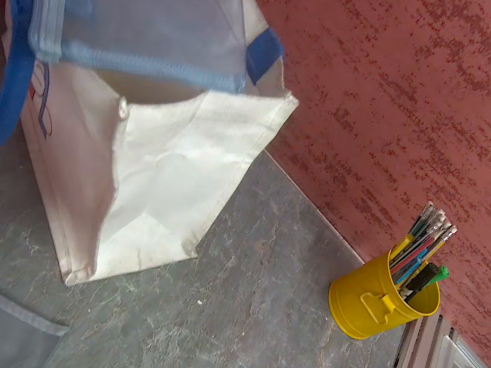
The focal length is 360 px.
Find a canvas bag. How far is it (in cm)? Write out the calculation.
Location: (145, 150)
Edges: (0, 94), (277, 131)
Span in pixels = √((277 - 0)² + (131 - 94)²) = 279 px
Real span ≈ 19.8 cm
Distance = focal length · real span / span in pixels = 360 · 19.8 / 279 = 25.5 cm
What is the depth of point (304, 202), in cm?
59.6
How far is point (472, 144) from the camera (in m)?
0.488
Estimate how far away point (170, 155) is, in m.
0.287
